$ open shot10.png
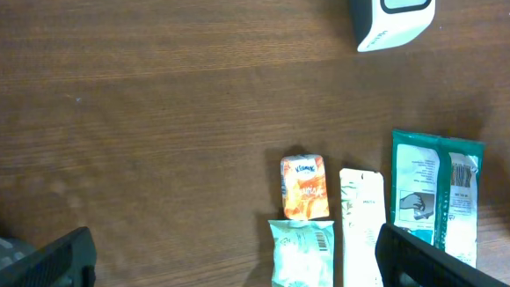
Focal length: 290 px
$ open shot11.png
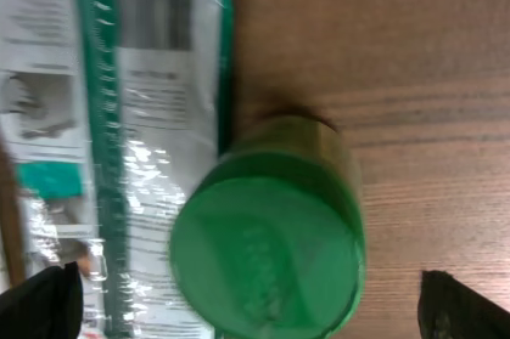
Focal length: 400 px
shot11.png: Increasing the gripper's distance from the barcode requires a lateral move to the right.
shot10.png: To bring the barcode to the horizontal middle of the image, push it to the left.
